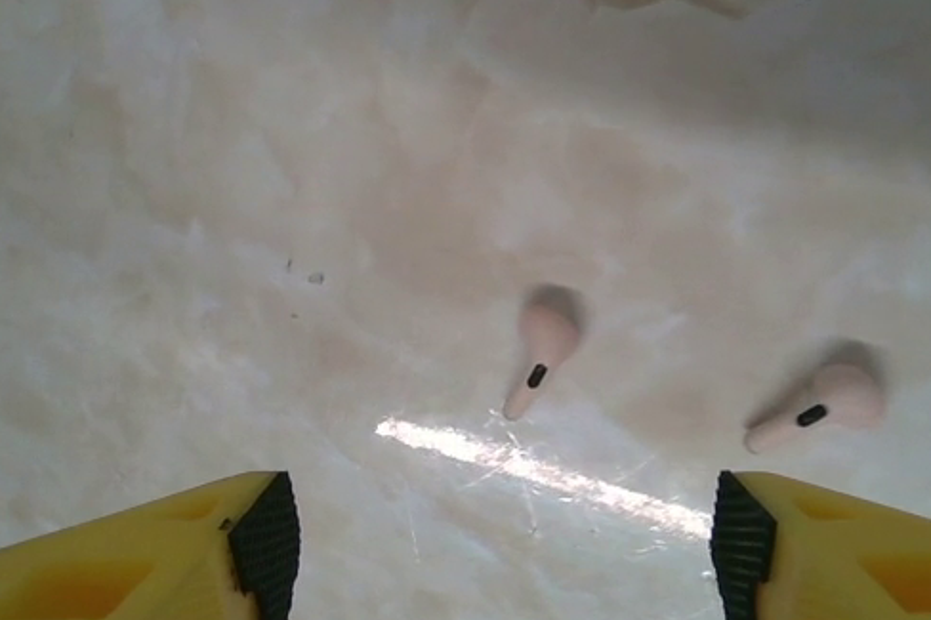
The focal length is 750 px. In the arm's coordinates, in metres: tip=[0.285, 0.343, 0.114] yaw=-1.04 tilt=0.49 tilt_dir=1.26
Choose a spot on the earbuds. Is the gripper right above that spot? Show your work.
Earbuds: pixel (546, 332)
Going straight down, the gripper lands at: (641, 327)
Error right in the image ≈ -0.025 m
Error up in the image ≈ -0.003 m
Image right, in the arm's axes = (cos(yaw), sin(yaw)) = (cos(-1.04), sin(-1.04)) = (0.506, -0.862)
Image up, in the arm's axes = (-sin(yaw), cos(yaw)) = (0.862, 0.506)
Move = error right × image right + error up × image up = -0.025 × (0.506, -0.862) + (-0.003) × (0.862, 0.506) = (-0.015, 0.020) m
Goal = tip + move = (0.285, 0.343) + (-0.015, 0.020) = (0.270, 0.363) m
Distance to move = √((-0.015)² + 0.020²) = 0.025 m
Lined up (within 0.02 m)? 0.025 ≥ 0.02, so no
